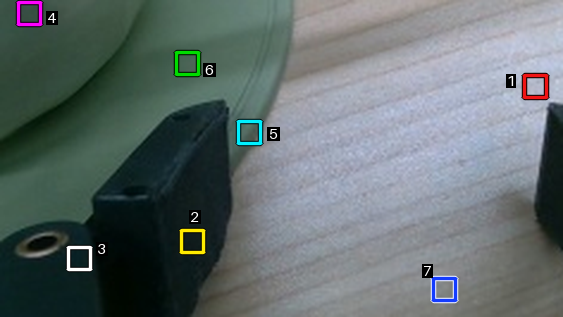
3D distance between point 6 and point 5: 23 mm.
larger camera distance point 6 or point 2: Point 6.
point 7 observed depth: 98 mm.
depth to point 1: 114 mm.
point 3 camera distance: 64 mm.
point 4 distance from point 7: 83 mm.
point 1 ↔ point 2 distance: 85 mm.
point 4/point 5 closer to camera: Point 4.
